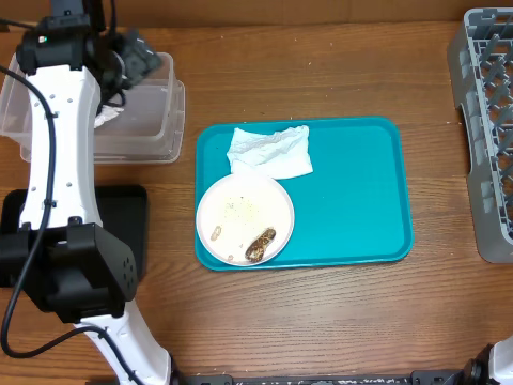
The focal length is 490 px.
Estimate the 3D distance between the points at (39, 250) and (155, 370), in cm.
24.1
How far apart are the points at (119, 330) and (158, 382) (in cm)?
13.6
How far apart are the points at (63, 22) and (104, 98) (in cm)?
14.7
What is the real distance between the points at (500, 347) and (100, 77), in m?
0.623
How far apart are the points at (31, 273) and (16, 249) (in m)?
0.030
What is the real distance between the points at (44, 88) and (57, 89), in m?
0.014
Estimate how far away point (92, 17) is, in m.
0.600
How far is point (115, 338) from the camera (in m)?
0.563
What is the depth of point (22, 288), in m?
0.476
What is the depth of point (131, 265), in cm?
54.1
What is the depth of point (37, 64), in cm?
51.5
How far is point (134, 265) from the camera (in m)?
0.548
